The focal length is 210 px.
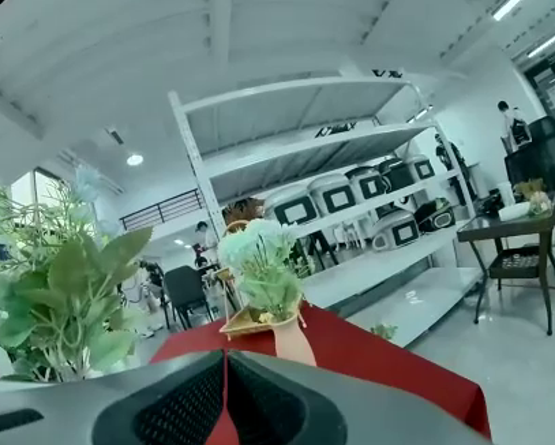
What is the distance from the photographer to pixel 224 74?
1.833 meters

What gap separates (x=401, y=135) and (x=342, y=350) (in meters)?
1.735

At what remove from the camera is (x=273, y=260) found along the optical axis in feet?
1.038

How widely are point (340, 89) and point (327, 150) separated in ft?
1.753

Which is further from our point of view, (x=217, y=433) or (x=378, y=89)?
(x=378, y=89)

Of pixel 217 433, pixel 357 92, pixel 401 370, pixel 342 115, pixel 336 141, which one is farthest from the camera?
pixel 342 115

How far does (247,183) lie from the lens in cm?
139.2

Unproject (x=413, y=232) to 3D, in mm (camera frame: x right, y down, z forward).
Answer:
(1097, 54, 1588)

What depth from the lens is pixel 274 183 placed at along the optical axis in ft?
5.524

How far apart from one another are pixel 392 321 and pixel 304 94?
1.715m

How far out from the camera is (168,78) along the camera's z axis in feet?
5.319

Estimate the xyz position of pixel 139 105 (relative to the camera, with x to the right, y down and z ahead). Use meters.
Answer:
(-1.288, -1.229, 1.660)

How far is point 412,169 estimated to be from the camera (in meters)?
1.673

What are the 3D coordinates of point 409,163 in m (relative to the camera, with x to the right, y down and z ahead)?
(1.122, -0.513, 1.678)

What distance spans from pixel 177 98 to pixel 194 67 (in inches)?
41.42

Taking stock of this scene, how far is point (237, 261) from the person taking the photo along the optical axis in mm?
283

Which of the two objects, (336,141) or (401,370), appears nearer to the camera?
(401,370)

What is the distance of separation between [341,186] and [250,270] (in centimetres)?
122.3

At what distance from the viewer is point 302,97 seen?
1393mm

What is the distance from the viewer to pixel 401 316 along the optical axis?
143.0cm

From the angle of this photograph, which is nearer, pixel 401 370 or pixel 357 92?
pixel 401 370

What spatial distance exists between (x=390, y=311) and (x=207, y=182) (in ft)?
5.419

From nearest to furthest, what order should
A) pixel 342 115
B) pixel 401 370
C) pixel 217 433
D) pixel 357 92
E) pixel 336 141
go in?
pixel 217 433 < pixel 401 370 < pixel 336 141 < pixel 357 92 < pixel 342 115
